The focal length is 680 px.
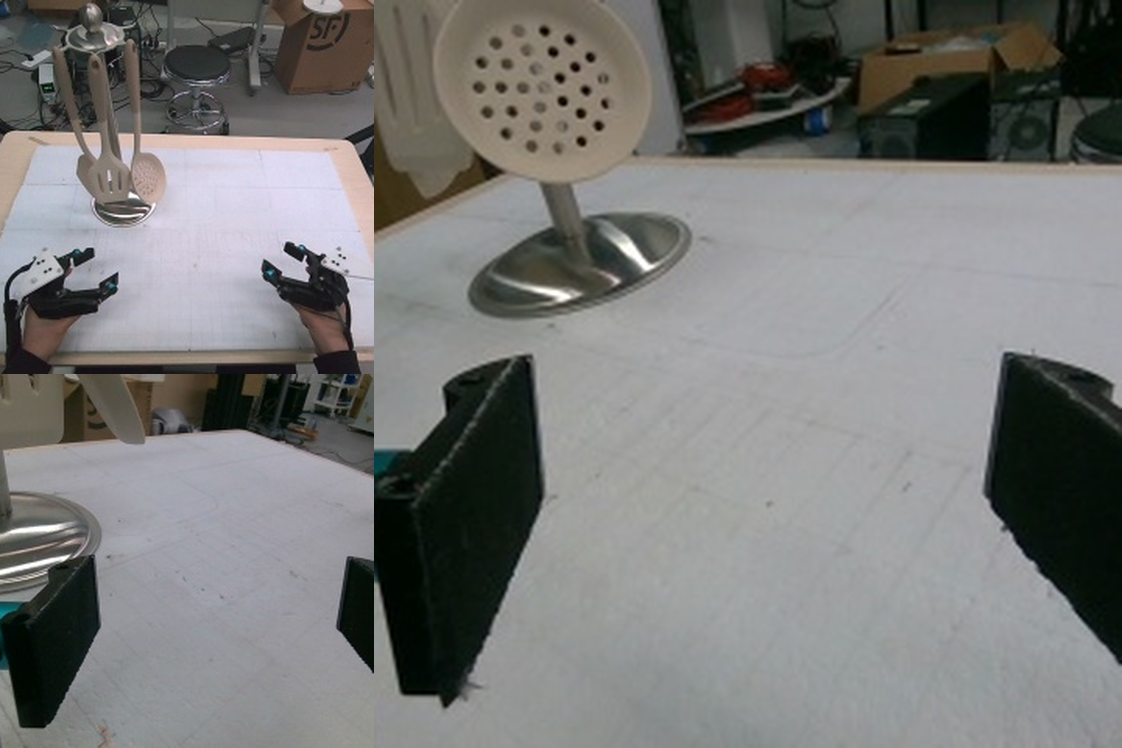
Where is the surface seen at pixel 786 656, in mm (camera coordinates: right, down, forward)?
(10, 74, 178)

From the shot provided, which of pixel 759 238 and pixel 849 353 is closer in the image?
pixel 849 353

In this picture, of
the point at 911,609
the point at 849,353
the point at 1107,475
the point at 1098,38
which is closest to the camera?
the point at 1107,475

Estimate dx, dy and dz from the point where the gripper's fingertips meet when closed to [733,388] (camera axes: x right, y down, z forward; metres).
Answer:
(-0.006, 0.000, 0.173)

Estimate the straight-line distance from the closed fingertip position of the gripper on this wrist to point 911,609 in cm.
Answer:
10.1

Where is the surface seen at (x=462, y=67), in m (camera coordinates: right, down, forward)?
(-0.135, -0.146, 0.310)

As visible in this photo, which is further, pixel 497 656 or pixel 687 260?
pixel 687 260

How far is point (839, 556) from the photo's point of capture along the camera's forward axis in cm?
20.3

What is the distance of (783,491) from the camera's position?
0.230 m

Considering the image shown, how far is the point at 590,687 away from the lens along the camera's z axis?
17.9 cm

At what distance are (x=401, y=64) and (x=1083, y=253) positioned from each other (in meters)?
0.347

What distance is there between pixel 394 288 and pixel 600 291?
0.183m

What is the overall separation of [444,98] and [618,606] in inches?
9.41

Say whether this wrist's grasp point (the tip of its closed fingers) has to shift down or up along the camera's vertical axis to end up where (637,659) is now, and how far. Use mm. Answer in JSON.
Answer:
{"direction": "down", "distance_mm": 72}

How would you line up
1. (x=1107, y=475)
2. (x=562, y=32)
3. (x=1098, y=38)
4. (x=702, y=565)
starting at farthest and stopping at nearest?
(x=1098, y=38)
(x=562, y=32)
(x=702, y=565)
(x=1107, y=475)

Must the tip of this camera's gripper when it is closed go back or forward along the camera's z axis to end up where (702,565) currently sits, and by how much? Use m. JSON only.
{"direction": "forward", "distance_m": 0.095}

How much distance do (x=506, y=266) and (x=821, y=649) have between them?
34.7 cm

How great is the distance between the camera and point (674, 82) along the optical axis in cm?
275.9

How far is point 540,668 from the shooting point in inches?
7.30

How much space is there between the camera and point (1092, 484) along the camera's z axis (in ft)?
0.275

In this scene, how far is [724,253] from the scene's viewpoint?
1.328 feet

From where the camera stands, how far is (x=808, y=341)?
30.7 centimetres

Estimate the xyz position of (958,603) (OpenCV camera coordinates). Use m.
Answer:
(0.055, 0.061, 0.184)

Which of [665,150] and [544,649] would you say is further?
[665,150]

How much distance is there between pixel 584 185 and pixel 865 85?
2.372 metres

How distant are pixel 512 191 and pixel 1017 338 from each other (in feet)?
1.633

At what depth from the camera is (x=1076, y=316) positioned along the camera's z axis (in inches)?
11.28
